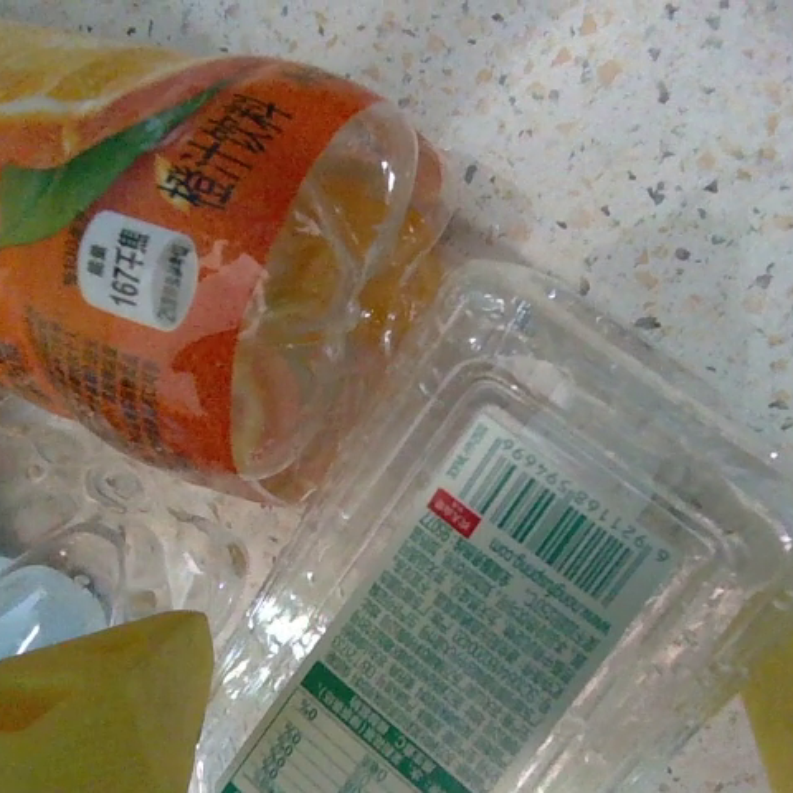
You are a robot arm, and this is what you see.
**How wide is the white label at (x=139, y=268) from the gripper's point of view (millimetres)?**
11 millimetres

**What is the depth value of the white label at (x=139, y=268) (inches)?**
3 inches

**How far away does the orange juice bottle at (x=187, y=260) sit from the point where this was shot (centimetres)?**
7 centimetres

